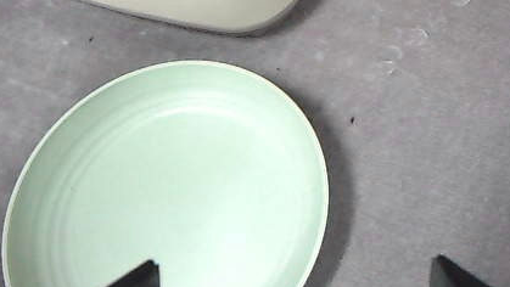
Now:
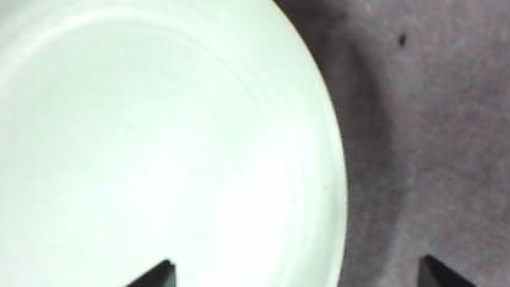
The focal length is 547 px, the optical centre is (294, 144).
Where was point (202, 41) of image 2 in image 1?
[237, 123]
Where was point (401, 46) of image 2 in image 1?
[351, 123]
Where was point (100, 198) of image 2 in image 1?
[168, 216]
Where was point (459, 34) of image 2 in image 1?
[382, 115]
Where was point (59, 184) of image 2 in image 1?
[140, 209]
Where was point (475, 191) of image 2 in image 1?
[397, 194]
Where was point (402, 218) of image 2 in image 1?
[357, 212]
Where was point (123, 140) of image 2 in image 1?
[185, 180]
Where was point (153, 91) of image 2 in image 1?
[206, 152]
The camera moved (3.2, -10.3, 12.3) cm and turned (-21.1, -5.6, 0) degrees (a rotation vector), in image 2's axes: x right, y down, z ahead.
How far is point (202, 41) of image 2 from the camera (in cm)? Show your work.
Same point in image 1: (237, 123)
Lens distortion: small
Without the rotation = (237, 123) rotated by (21.1, 5.6, 0) degrees = (289, -91)
Shift in y = -91 - 41 = -132 px
Pixels from centre = -91 - 144 = -235 px
Depth = (focal length × move down - pixels from centre × move ahead) / shift = (547 × (-10.3) - (-235) × 12.3) / (-132) = (-5634.1 - (-2890.5)) / (-132) = -2743.6 / (-132) = 20.8 cm
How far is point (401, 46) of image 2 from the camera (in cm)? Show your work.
Same point in image 1: (351, 123)
Lens distortion: small
Without the rotation = (351, 123) rotated by (21.1, 5.6, 0) degrees = (414, -94)
Shift in y = -94 - 46 = -140 px
Pixels from centre = -94 - 144 = -238 px
Depth = (focal length × move down - pixels from centre × move ahead) / shift = (547 × (-10.3) - (-238) × 12.3) / (-140) = (-5634.1 - (-2927.4)) / (-140) = -2706.7 / (-140) = 19.3 cm
